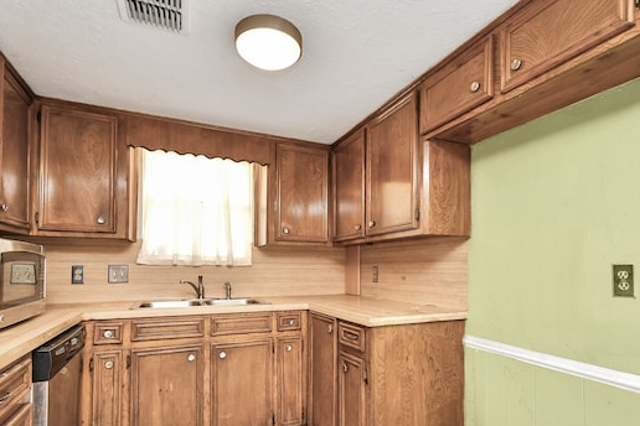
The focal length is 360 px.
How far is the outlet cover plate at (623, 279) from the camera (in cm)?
132.6
